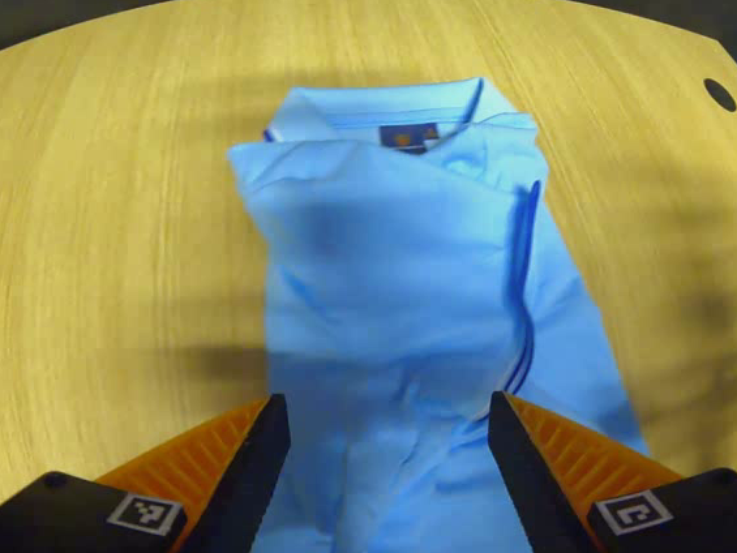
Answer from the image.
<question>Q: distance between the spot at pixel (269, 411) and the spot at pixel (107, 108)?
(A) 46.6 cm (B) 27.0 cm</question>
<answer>B</answer>
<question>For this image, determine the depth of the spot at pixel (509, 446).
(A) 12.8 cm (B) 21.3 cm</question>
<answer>A</answer>
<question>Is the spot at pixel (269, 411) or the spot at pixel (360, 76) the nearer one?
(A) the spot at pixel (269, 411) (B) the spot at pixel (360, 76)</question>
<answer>A</answer>
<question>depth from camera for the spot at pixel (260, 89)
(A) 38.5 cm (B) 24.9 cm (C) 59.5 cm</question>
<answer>B</answer>
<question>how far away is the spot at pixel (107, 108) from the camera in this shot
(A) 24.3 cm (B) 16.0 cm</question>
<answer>A</answer>
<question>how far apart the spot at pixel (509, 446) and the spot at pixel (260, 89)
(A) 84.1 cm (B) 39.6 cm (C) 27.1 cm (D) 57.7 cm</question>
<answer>C</answer>
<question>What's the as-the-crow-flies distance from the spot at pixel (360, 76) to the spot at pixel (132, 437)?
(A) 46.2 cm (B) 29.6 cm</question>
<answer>B</answer>
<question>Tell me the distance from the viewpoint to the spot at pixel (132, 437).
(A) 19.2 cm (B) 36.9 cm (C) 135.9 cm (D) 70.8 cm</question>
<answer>A</answer>
